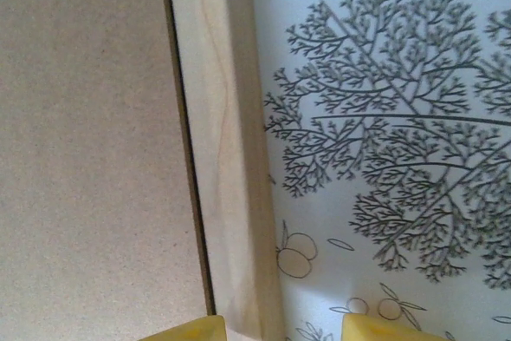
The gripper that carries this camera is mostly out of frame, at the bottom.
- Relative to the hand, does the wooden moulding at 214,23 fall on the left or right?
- Left
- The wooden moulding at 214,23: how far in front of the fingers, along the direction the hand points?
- Approximately 3.2 centimetres
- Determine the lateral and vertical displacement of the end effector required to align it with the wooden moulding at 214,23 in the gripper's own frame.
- Left: 1.8 centimetres, up: 7.7 centimetres
